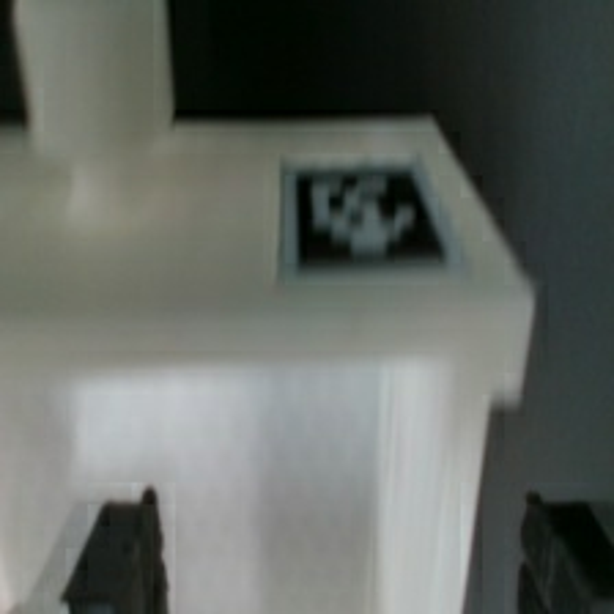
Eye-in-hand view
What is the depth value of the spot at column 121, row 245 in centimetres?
5.7
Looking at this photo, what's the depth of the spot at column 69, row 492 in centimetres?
10.6
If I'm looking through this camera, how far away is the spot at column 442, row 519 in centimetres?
6.3
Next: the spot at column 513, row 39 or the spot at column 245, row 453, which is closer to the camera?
spot at column 513, row 39
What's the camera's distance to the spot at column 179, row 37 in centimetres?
8.1
